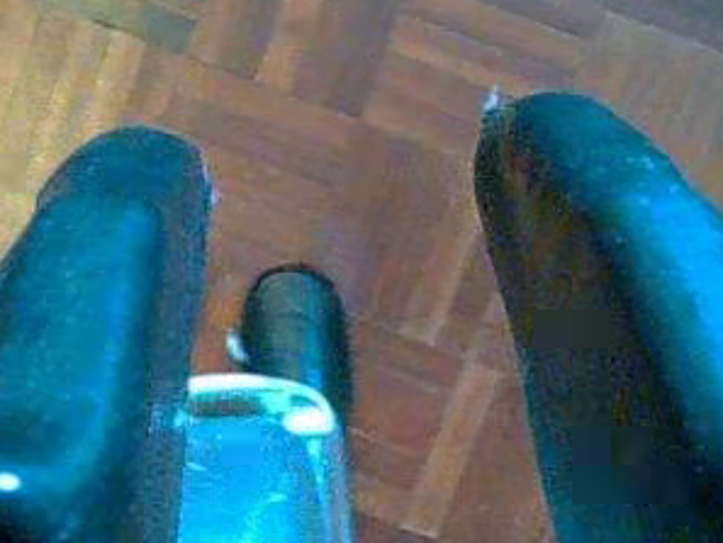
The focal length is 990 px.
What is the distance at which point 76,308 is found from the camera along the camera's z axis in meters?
0.062

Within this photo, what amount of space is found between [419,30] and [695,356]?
0.618 m

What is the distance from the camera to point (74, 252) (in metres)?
0.066

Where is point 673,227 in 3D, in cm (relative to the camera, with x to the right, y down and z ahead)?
(2.1, -0.3, 6.8)

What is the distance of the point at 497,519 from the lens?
706 mm

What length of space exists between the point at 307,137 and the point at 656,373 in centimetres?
61.7

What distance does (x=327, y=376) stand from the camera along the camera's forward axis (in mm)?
626

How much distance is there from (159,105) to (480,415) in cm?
31.1

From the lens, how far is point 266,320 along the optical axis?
2.150 ft

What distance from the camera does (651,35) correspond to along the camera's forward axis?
2.148ft

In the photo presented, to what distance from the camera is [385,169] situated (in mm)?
669

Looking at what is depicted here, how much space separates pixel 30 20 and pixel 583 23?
379 mm

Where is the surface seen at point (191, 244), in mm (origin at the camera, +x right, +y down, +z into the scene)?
(-14, -2, 80)

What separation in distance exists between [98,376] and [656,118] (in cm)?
65.2

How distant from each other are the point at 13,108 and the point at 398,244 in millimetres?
284

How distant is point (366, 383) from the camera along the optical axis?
2.277ft

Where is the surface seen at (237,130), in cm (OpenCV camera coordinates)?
(-8.7, -9.8, 66.8)

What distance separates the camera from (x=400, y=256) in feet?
2.225
